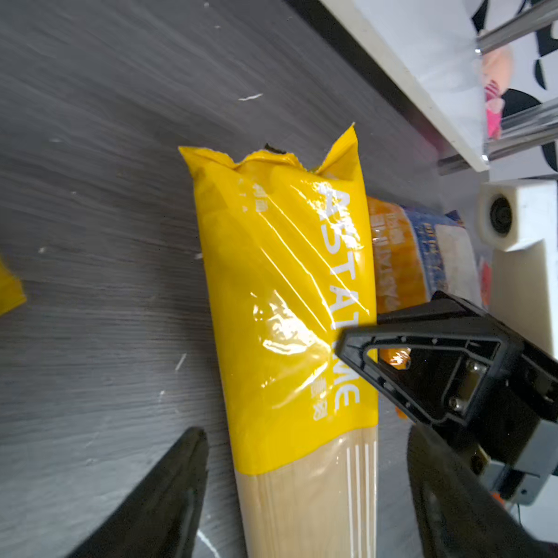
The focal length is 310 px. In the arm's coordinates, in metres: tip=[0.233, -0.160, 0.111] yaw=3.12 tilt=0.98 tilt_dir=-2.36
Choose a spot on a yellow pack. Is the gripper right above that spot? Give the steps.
Yellow pack: at (283, 219)
Spot straight below the gripper: (161, 396)
Offset right in the image: about 0.015 m
Offset up in the image: about 0.076 m
Image right, in the arm's axes = (cos(yaw), sin(yaw)) = (cos(3.12), sin(3.12)) = (-1.000, 0.022)
Image up, in the arm's axes = (-sin(yaw), cos(yaw)) = (-0.022, -1.000)
Move = offset right * image right + offset up * image up = 0.015 * (-1.000, 0.022) + 0.076 * (-0.022, -1.000) = (-0.017, -0.076) m
New position = tip + move = (0.233, -0.160) + (-0.017, -0.076) = (0.216, -0.236) m
Distance to move = sqrt((-0.017)^2 + (-0.076)^2) = 0.078 m
Lined up (within 0.02 m)? 0.078 >= 0.02, so no
